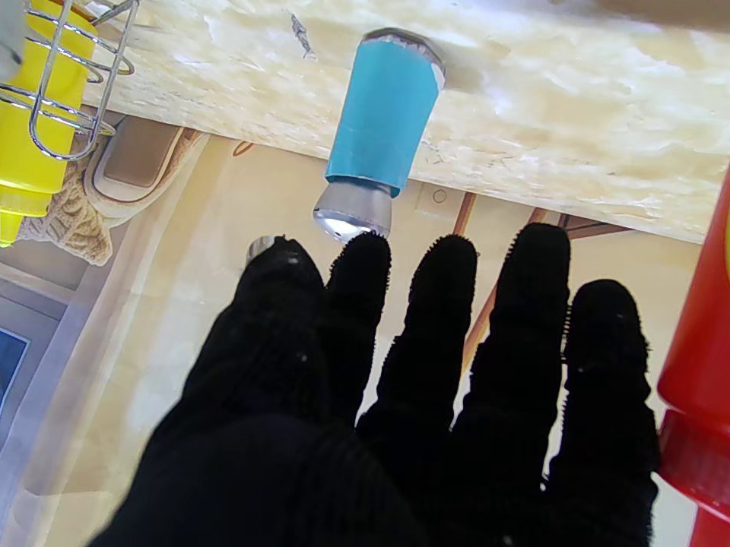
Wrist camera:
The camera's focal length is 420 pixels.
lens-to-spot at pixel (457, 134) distance = 27cm
lens-to-spot at pixel (72, 355) distance = 50cm
lens-to-spot at pixel (252, 165) distance = 50cm
lens-to-spot at pixel (501, 421) distance = 11cm
lens-to-spot at pixel (90, 53) distance = 27cm
lens-to-spot at pixel (655, 222) distance = 32cm
